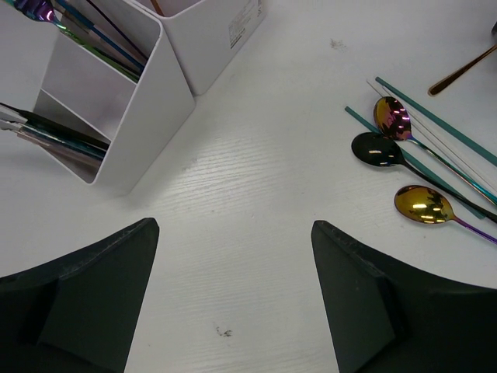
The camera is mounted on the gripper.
Centering the tool tip on the black spoon seen at (375, 149) calls for a sideways translation of 14.5 centimetres to the right.
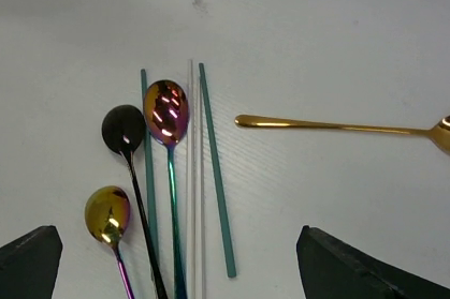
Centering the tool tip on the black spoon calls for a sideways translation of 4.6 centimetres to the left.
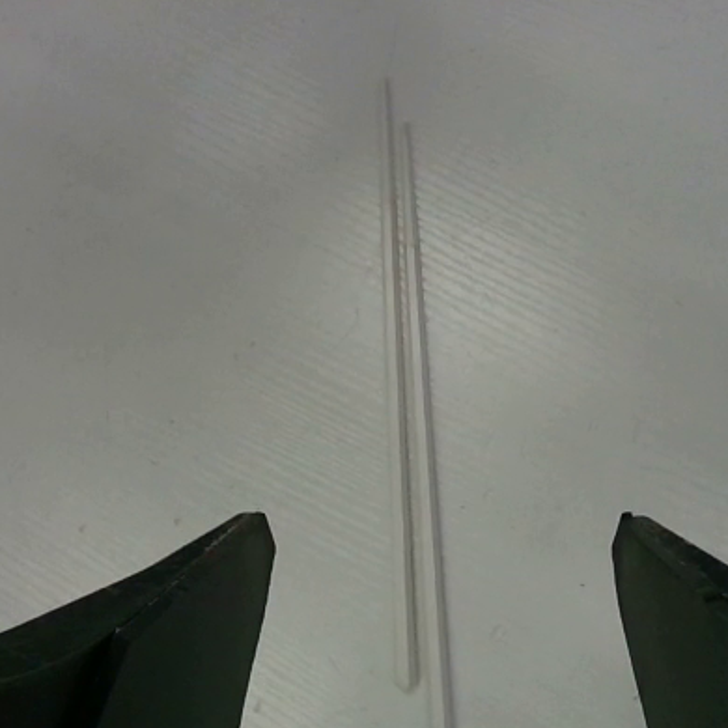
Centering the tool tip on the white stick seen at (430, 566) calls for a sideways translation of 0.3 centimetres to the left.
